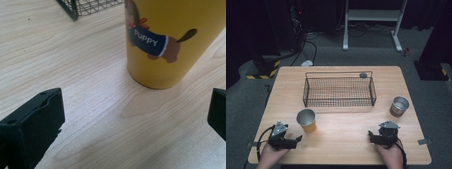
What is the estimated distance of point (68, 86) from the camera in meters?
0.150

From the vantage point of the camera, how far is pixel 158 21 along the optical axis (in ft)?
0.276

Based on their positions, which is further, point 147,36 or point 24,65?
point 24,65

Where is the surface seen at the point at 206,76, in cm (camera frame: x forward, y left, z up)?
(15.7, -10.0, 0.9)

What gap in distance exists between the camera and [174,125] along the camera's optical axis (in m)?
0.128

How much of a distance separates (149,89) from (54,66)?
10.0 cm

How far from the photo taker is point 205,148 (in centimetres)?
11.8

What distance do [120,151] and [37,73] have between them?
0.112 meters

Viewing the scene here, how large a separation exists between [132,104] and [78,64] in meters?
0.073

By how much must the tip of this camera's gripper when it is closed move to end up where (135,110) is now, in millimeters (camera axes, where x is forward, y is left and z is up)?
(24, -4, -17)

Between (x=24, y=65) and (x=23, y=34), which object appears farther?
(x=23, y=34)

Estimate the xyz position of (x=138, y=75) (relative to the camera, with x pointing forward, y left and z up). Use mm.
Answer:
(142, -24, 8)

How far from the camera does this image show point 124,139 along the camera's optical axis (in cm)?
12.3

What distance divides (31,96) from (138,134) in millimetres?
103

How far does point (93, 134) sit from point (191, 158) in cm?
7.9

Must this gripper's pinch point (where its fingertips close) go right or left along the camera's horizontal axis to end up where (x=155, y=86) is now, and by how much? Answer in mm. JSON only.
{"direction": "right", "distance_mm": 24}

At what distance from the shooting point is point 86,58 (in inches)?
6.65

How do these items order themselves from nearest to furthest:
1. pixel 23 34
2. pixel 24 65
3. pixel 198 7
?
1. pixel 198 7
2. pixel 24 65
3. pixel 23 34

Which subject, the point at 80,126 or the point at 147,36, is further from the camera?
the point at 80,126

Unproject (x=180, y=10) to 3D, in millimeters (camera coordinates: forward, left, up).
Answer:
(74, -33, 37)

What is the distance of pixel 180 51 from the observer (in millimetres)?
99

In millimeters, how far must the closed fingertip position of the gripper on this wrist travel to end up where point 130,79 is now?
44

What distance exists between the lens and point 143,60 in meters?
0.120

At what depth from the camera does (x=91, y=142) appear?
0.122m

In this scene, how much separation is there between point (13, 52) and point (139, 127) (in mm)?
156

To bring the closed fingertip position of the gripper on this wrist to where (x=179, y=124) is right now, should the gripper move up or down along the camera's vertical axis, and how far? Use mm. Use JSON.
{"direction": "down", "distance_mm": 28}

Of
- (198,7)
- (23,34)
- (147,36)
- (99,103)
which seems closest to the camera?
(198,7)
